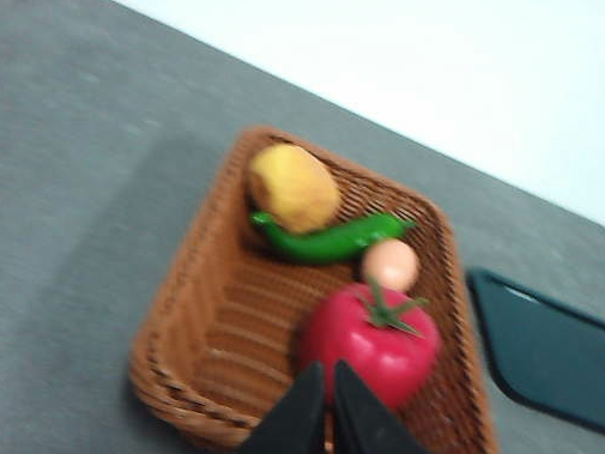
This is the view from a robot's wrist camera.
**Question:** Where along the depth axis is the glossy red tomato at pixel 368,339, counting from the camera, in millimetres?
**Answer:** 293 millimetres

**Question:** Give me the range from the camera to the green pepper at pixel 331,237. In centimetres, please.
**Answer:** 42 centimetres

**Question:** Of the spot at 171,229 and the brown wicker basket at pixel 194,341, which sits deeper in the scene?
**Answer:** The spot at 171,229

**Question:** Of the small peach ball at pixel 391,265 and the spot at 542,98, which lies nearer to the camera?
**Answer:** The small peach ball at pixel 391,265

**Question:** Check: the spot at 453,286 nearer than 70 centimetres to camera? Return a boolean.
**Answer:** True

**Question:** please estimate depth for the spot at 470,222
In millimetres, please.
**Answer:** 647 millimetres

